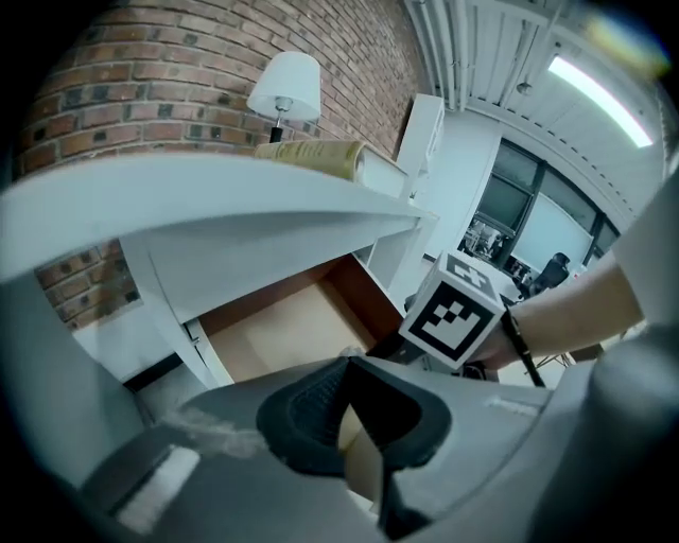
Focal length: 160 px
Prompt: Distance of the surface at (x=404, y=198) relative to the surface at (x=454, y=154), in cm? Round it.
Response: About 154 centimeters

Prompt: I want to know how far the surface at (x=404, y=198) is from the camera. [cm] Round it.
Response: About 139 centimeters

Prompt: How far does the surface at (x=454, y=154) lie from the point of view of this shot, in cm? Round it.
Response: About 175 centimeters

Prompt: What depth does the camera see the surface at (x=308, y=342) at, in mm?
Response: About 272 millimeters

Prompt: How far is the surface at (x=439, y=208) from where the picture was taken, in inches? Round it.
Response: About 84 inches

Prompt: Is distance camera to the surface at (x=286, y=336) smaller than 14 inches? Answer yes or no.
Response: Yes

